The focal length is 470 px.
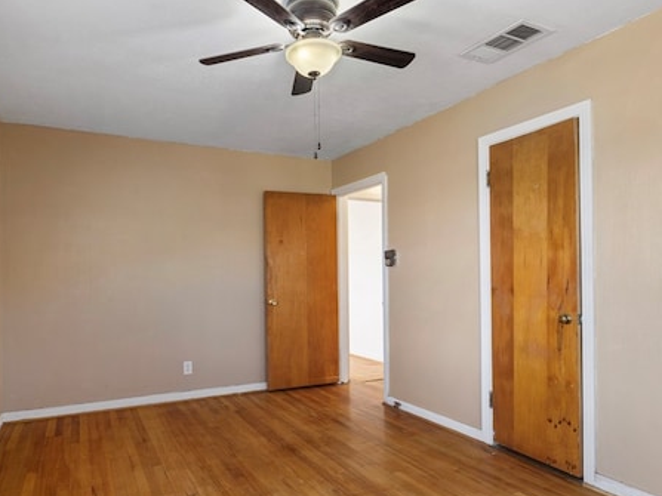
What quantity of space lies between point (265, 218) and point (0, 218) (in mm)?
2394

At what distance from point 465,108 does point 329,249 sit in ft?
7.10

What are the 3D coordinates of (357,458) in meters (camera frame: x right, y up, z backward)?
(0.17, -1.41, -3.10)

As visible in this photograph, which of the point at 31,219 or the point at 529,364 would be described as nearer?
the point at 529,364

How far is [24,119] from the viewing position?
12.2 ft

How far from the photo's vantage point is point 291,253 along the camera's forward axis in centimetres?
498

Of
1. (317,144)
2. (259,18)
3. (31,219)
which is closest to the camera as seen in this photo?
(259,18)

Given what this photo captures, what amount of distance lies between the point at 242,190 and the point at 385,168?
1.50 meters

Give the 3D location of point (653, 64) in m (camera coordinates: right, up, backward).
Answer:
(1.63, 0.93, -2.54)

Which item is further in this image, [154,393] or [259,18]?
[154,393]

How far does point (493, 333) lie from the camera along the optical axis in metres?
3.37

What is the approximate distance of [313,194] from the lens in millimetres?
5173

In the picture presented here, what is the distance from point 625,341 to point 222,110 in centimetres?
310

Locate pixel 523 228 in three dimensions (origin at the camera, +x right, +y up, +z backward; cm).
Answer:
(125, 12, -316)

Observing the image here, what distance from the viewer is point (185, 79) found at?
10.1 feet

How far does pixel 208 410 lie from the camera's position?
13.4ft

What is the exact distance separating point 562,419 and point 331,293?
2754 millimetres

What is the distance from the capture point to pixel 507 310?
327 centimetres

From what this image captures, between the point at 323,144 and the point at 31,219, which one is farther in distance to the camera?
the point at 323,144

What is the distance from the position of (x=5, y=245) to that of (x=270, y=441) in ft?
9.09

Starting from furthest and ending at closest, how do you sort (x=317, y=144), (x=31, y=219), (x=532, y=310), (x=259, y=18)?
(x=317, y=144) → (x=31, y=219) → (x=532, y=310) → (x=259, y=18)

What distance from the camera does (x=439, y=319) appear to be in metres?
3.86

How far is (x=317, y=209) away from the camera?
5172 mm
